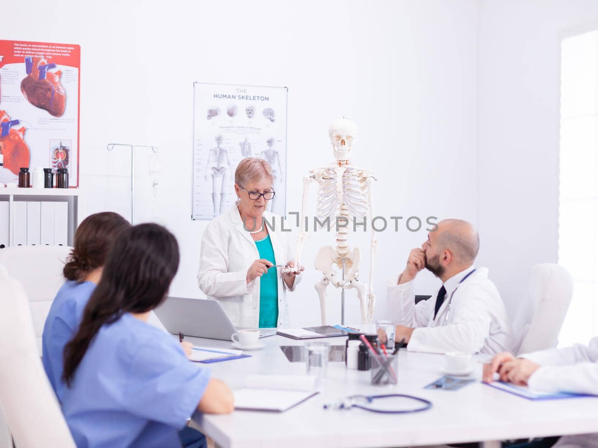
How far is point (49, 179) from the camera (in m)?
3.91
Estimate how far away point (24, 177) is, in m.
3.90
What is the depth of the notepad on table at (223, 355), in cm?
224.4
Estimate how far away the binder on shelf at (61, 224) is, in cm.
387.9
